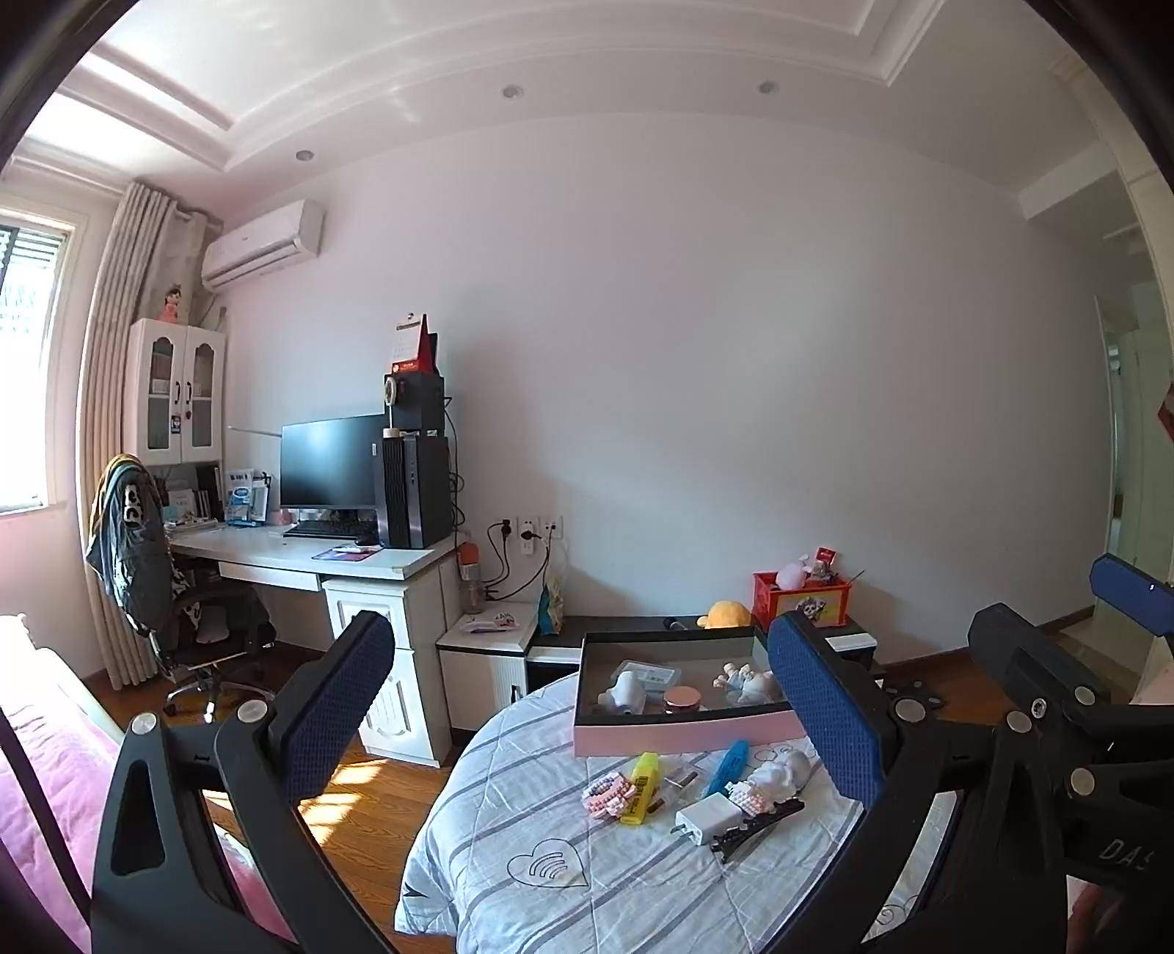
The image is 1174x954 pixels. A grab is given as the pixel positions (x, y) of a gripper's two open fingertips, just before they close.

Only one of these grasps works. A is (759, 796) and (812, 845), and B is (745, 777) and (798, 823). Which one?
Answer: B

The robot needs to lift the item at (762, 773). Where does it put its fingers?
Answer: [[726, 781], [780, 831]]

